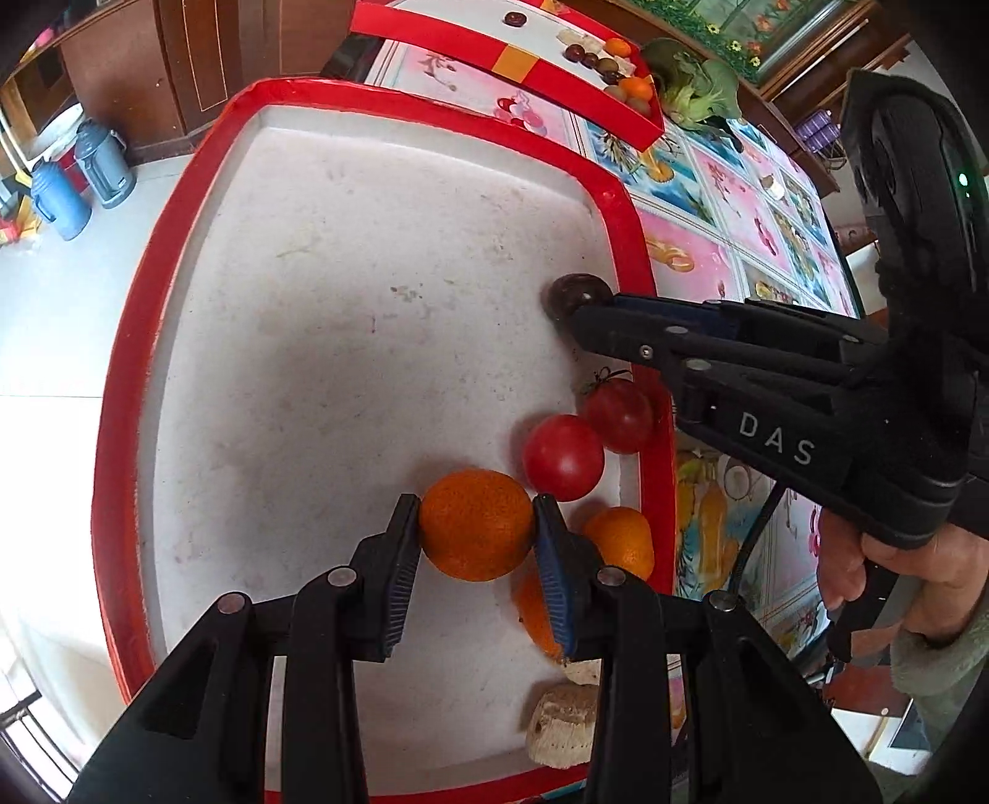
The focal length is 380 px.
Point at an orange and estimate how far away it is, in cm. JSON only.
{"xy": [476, 524], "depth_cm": 10.1}
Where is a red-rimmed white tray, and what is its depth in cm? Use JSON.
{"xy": [371, 372], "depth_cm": 13.1}
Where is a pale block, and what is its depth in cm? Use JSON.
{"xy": [563, 724], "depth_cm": 10.4}
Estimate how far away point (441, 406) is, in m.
0.14
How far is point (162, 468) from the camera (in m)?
0.10
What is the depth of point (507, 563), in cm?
10.4
